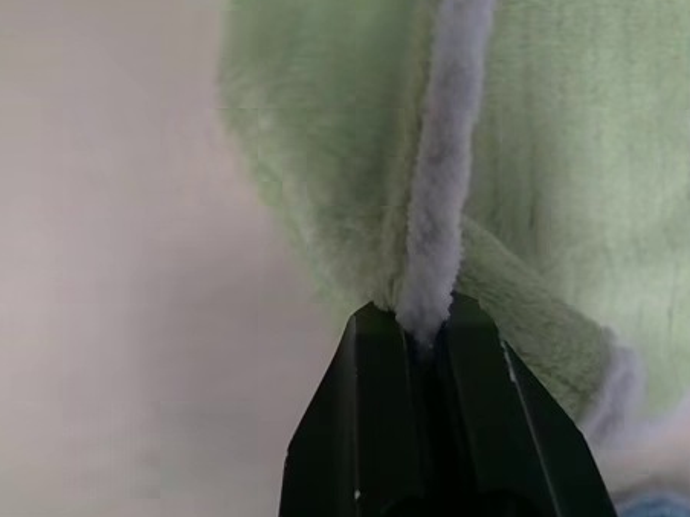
- Where along the depth axis is point <400, 227>, counting from the camera? In millimeters, please. Just the number.
= 89
- Measure the straight-line distance from point <431, 374> to point <157, 414>. In millimeters, please. Just the number.
= 74
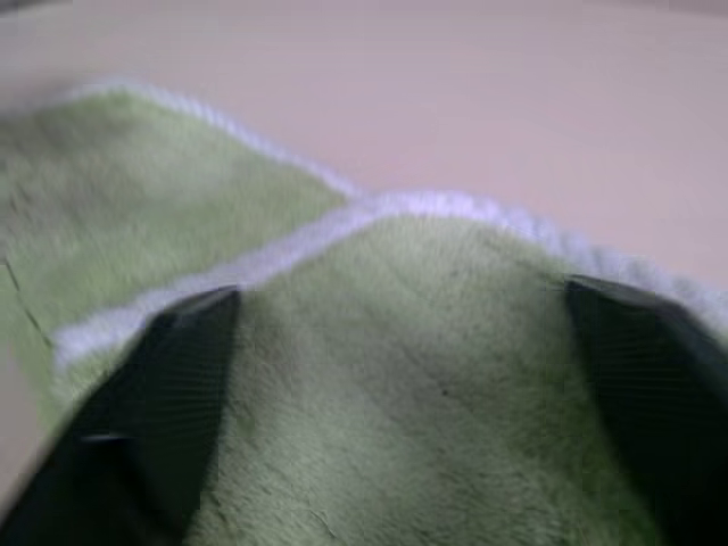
- Where along the depth axis is point <237, 433>, counting from the camera? In millimeters, please. Just the number.
= 84
- Measure the straight-line distance from point <254, 358> to point <237, 433>. In millimeters, please. Just the number.
= 17
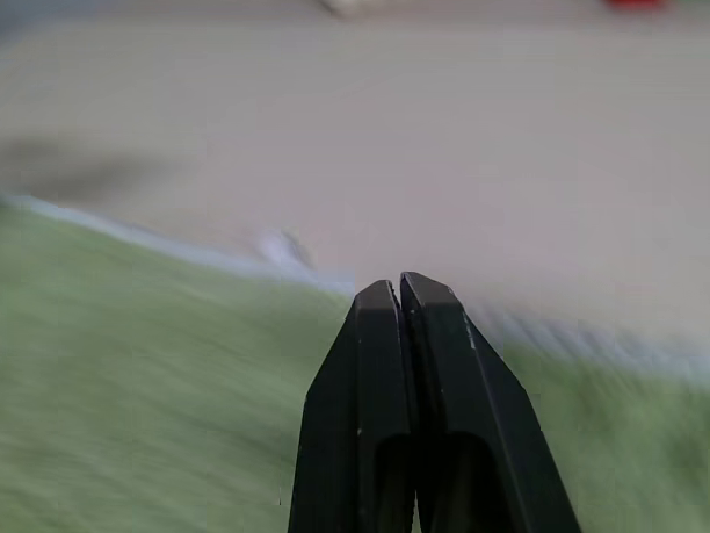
- Where along the depth axis is point <63, 431>, counting from the camera? In millimeters, please. Just the number.
= 148
- Measure the straight-line distance from point <591, 373> to point <63, 431>. In millimeters, please. Just the number.
= 167
